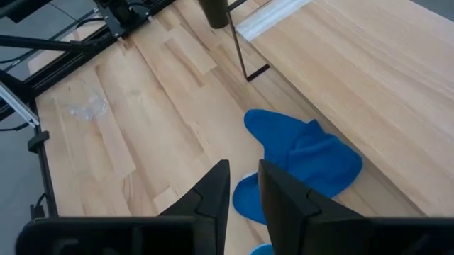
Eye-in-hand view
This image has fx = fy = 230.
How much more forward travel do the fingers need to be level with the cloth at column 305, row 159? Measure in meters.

0.240 m

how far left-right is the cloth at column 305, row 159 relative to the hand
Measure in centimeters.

right by 11.9 cm

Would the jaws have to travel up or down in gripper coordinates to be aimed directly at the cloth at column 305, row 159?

down

